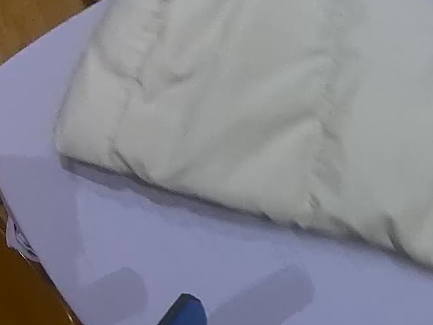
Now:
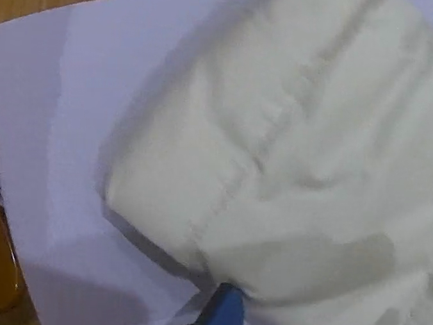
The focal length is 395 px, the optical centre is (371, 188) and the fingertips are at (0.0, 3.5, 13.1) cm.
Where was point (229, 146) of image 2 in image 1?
[117, 80]
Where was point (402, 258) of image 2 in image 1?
[282, 111]
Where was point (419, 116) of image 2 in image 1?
[260, 8]
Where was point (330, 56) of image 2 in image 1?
out of view
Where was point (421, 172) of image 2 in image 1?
[275, 43]
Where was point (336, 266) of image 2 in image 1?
[219, 130]
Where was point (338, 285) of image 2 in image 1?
[227, 145]
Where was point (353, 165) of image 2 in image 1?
[206, 54]
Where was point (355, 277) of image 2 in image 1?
[240, 135]
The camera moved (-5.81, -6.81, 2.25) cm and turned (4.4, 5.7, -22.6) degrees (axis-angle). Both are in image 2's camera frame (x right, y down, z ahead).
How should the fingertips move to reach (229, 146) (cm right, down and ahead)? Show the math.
In image 1: (117, 80)
Lens distortion: too large to triangulate
Depth by eye ≈ 11.9 cm
Right of the camera ≈ -4.5 cm
Down from the camera ≈ -1.3 cm
From the fingertips = (right, down, depth) - fingertips = (-4.5, -1.3, 11.9) - (0.0, 3.5, 13.1) = (-4.5, -4.8, -1.2) cm
Between the fingers? no
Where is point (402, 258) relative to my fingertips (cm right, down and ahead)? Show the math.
In image 1: (282, 111)
Lens distortion: small
Without the rotation = (282, 111) rotated by (-4.4, -5.7, 22.6) degrees = (274, 104)
Disparity in y = 104 - 258 = -154 px
Pixels from centre = 104 - 188 = -84 px
Depth = (focal length × move down - pixels from centre × move ahead) / disparity = (395 × (-6.81) - (-84) × 2.25) / (-154) = (-2689.95 - (-189)) / (-154) = -2500.95 / (-154) = 16.2 cm
Right of the camera = (x - centre x) × depth / focal length = (402 - 371) × 16.2 / 395 = 1.3 cm
Down from the camera = (y - centre y) × depth / focal length = (258 - 188) × 16.2 / 395 = 2.9 cm
From the fingertips = (right, down, depth) - fingertips = (1.3, 2.9, 16.2) - (0.0, 3.5, 13.1) = (1.3, -0.6, 3.1) cm
Between the fingers? no
